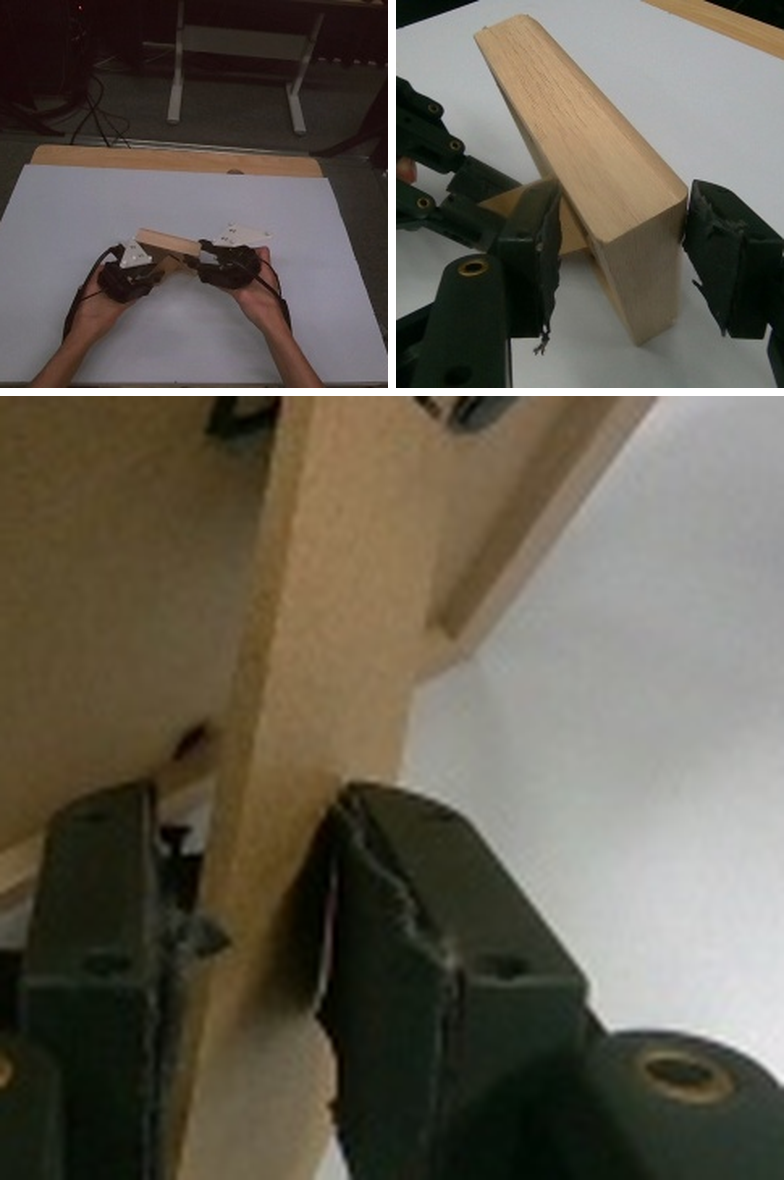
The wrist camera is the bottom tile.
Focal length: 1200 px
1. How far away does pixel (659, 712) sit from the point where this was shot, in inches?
~7.3 inches
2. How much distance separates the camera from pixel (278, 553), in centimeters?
~7.9 centimeters
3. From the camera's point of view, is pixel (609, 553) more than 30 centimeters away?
no
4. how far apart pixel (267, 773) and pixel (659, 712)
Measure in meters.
~0.111 meters
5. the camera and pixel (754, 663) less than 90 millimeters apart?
no
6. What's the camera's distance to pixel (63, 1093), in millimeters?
~71 millimeters
